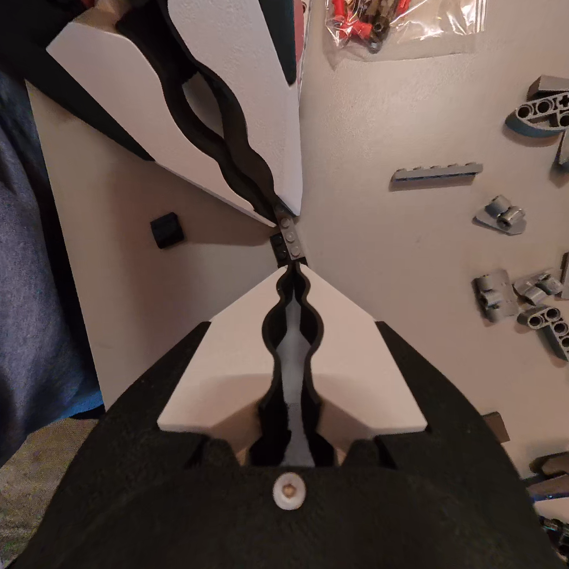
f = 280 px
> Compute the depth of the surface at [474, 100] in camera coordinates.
13.9 centimeters
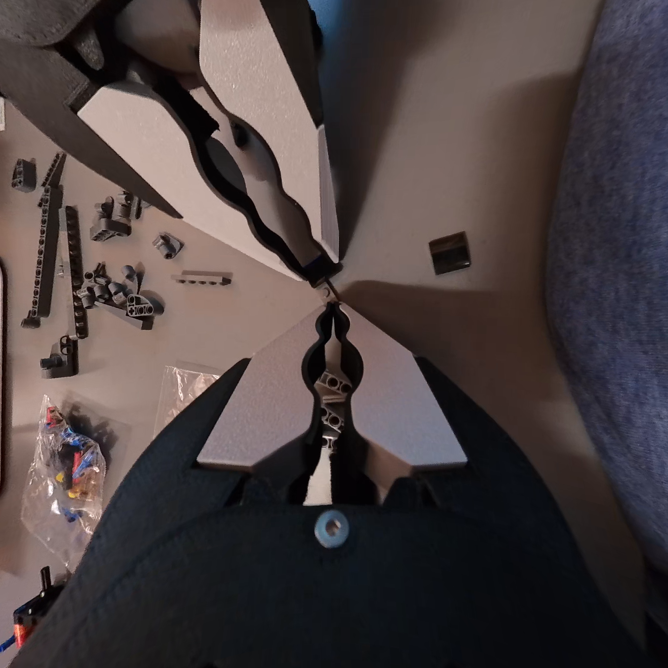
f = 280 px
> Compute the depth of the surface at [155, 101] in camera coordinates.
8.8 centimeters
